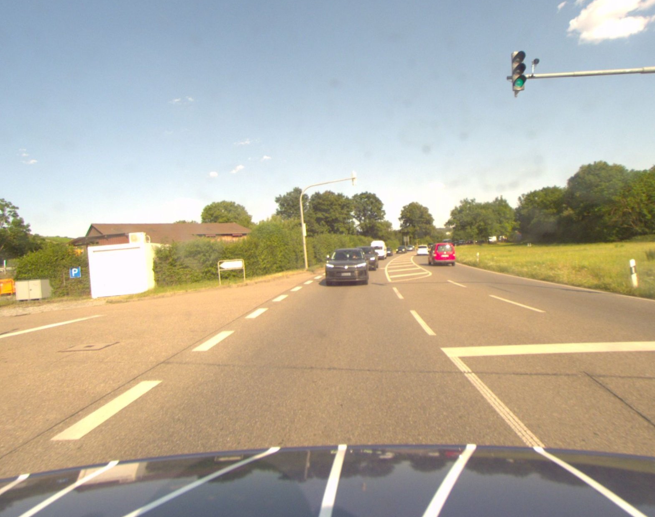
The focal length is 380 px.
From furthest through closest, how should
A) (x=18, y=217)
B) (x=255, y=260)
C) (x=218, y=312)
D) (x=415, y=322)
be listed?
(x=18, y=217)
(x=255, y=260)
(x=218, y=312)
(x=415, y=322)

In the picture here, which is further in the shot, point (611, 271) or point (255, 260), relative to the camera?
point (255, 260)

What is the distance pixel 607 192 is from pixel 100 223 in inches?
3291

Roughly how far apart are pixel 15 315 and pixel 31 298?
5055 millimetres

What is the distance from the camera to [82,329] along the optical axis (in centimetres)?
1071

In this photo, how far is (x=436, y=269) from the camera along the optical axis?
2570 centimetres

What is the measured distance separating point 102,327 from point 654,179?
85.1 metres

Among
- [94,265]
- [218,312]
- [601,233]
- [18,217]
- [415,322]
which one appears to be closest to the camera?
[415,322]

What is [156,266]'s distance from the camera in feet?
75.3

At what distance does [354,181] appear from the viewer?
2601 cm

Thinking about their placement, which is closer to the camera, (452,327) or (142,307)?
(452,327)

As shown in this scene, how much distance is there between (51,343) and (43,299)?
15975 millimetres

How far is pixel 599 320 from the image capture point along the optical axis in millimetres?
7839

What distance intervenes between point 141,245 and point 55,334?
41.0ft

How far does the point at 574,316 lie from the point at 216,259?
19.7 metres

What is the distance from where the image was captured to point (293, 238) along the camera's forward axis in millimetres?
31221

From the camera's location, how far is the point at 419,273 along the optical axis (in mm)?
23295

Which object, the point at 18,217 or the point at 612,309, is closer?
the point at 612,309

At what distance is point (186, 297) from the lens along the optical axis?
17834 mm

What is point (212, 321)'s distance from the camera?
32.6 feet

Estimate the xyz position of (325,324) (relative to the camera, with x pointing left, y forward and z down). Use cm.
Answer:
(2, 879, 151)

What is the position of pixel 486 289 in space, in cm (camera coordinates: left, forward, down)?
(-600, 1401, 116)

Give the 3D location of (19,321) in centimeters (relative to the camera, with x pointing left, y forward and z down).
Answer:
(1128, 1451, 231)
